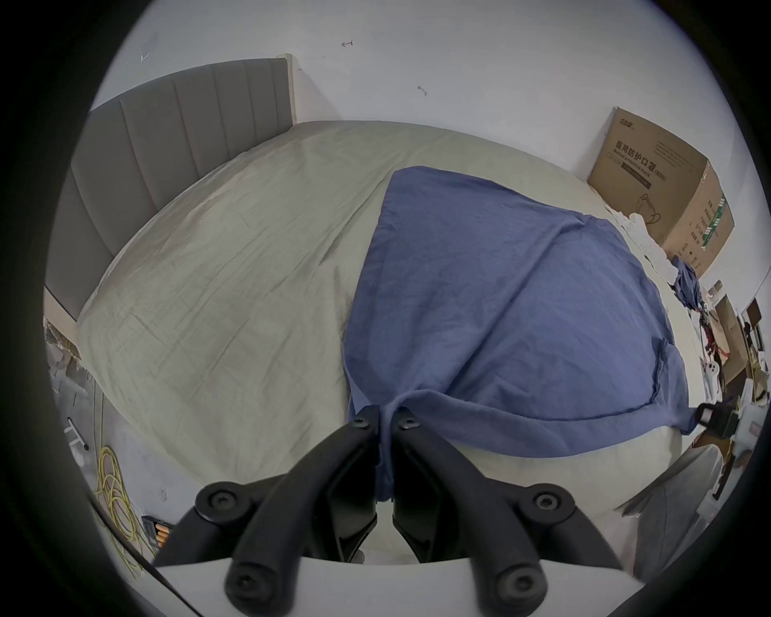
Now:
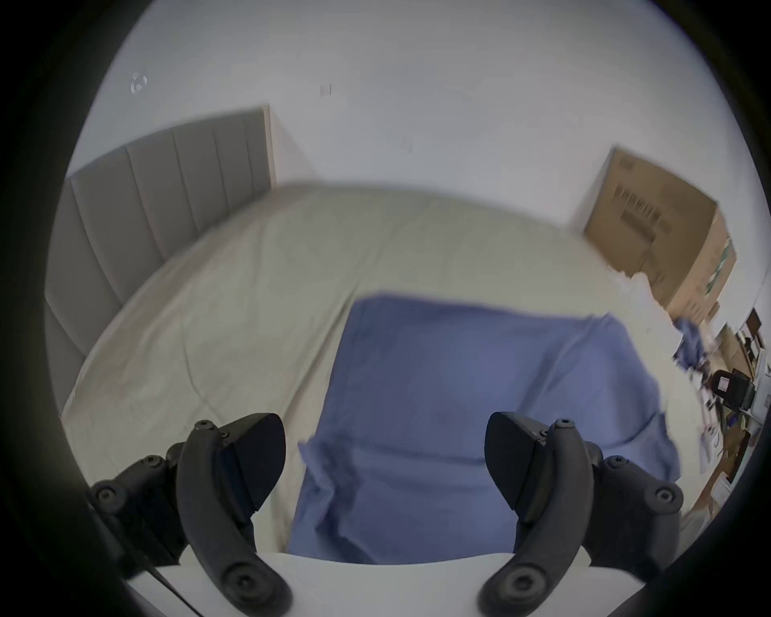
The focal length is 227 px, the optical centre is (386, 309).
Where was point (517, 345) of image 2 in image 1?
[527, 214]
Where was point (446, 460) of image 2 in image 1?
[484, 262]
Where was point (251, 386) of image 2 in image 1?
[310, 216]
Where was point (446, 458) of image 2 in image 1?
[484, 261]
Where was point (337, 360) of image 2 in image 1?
[385, 201]
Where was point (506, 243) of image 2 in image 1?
[513, 164]
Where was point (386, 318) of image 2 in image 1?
[420, 184]
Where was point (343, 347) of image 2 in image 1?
[388, 195]
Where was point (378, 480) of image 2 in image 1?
[430, 267]
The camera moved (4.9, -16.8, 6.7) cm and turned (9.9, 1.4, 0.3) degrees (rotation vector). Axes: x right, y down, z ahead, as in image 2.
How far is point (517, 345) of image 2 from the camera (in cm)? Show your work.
Match in image 1: (527, 214)
Lens distortion: too large to triangulate
Depth by eye ≈ 30.8 cm
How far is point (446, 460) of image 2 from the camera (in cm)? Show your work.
Match in image 1: (484, 262)
Lens distortion: too large to triangulate
Depth by eye ≈ 19.7 cm
